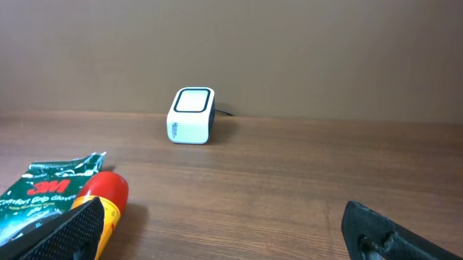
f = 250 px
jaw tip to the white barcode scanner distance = 44 cm
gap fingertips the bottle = 27 cm
